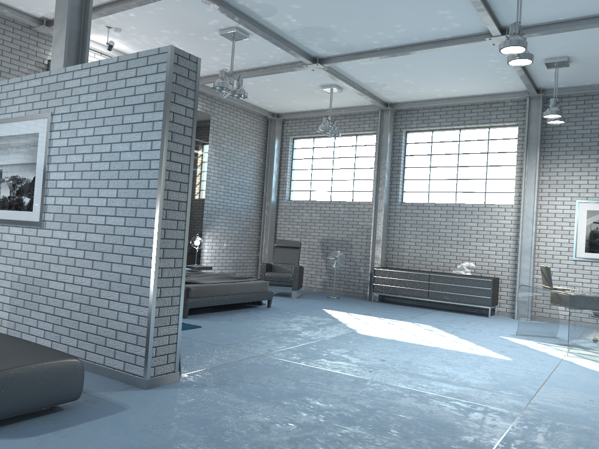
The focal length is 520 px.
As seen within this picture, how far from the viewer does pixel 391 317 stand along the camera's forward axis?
817 centimetres

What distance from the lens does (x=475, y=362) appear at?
5.35 meters

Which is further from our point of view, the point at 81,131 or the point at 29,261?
the point at 29,261

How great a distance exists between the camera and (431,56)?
305 inches

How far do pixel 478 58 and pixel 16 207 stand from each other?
6.46 metres

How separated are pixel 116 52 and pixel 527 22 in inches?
241

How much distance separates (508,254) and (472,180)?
1.58 meters

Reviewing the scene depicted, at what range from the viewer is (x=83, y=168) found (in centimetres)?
428

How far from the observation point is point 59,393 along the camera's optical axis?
3118 mm

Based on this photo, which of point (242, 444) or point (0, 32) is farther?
point (0, 32)

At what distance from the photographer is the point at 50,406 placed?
3.08m

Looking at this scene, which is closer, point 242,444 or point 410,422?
point 242,444

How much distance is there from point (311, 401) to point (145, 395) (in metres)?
1.16

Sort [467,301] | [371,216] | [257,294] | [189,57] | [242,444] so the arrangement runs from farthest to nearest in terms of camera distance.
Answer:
[371,216] > [467,301] > [257,294] > [189,57] > [242,444]

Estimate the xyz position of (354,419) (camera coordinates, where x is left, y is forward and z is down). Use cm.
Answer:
(-36, 338, 127)

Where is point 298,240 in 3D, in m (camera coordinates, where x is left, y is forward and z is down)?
(0.03, 11.81, 0.37)

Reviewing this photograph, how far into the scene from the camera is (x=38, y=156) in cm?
463

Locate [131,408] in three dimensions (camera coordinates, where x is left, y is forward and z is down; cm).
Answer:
(107, 330, 117)

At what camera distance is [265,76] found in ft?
30.4

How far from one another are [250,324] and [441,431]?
3775 millimetres

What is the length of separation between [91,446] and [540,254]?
8.27 m

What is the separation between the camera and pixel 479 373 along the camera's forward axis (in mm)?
4883

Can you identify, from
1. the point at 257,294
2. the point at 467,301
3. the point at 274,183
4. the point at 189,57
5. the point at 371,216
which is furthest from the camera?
the point at 274,183
